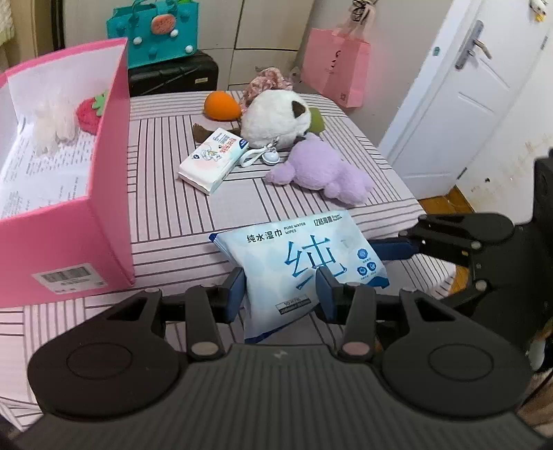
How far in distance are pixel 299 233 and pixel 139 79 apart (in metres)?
0.773

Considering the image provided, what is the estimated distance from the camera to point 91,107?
0.240 m

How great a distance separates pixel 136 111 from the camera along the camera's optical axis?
1.019ft

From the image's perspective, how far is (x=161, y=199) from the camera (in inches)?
9.23

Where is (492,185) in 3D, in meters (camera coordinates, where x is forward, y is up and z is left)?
(1.209, 0.175, -1.353)

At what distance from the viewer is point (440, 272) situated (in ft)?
0.862

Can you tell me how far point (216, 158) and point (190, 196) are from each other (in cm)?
4.7

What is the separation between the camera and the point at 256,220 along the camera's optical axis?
0.814 ft

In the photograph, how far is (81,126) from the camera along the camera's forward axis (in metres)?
0.246

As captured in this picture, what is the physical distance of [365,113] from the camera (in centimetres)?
88.0

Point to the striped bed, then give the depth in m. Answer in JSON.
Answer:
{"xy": [166, 194], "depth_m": 0.240}

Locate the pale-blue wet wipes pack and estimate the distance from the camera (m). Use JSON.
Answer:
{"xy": [304, 263], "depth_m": 0.174}

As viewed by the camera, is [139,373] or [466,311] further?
[466,311]

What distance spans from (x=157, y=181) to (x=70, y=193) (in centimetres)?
10.0

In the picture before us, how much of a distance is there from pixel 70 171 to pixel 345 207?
321mm

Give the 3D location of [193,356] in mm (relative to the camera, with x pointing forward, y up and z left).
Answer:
(54, -35, 21)

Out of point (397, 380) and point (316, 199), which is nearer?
point (397, 380)

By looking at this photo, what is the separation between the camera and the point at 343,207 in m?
0.288

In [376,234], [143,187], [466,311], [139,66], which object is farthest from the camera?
[139,66]
